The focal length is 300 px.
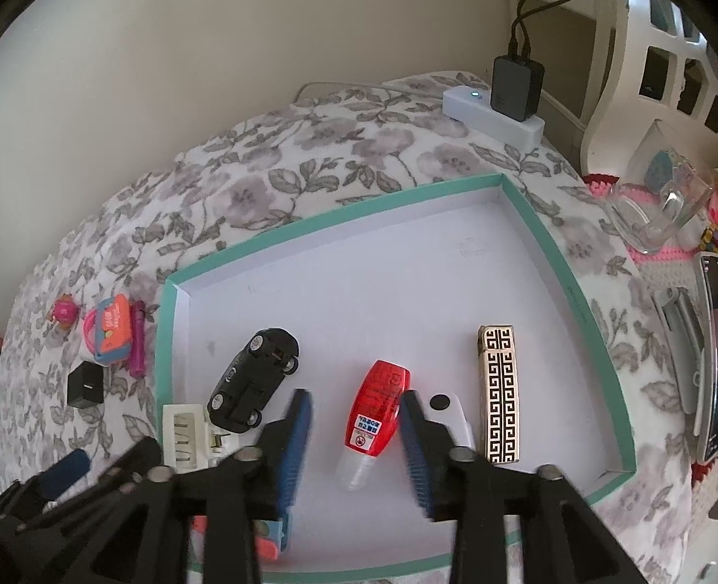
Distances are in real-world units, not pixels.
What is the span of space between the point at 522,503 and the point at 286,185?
0.999ft

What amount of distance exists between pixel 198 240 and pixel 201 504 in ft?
0.916

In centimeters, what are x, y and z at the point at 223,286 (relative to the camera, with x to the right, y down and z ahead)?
(-11.5, -0.7, 23.8)

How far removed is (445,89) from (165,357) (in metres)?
0.455

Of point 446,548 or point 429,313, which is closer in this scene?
point 446,548

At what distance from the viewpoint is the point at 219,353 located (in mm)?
209

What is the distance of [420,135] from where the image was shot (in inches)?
11.42

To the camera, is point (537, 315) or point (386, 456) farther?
point (537, 315)

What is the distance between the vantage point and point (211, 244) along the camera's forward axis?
0.264m

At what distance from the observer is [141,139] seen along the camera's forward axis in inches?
14.96

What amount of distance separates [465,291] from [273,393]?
147 mm

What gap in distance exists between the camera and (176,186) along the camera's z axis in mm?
348

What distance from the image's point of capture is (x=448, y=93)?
28.2 cm

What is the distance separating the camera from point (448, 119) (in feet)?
0.985

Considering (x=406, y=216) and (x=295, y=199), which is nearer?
(x=406, y=216)

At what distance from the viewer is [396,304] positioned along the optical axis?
0.660 ft

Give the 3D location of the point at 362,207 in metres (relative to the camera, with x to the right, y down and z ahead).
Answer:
(0.003, -0.062, 0.216)

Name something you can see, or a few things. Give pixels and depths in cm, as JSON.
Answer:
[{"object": "red tube", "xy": [376, 417], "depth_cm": 15.0}, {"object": "tray", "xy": [576, 287], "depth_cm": 15.5}]
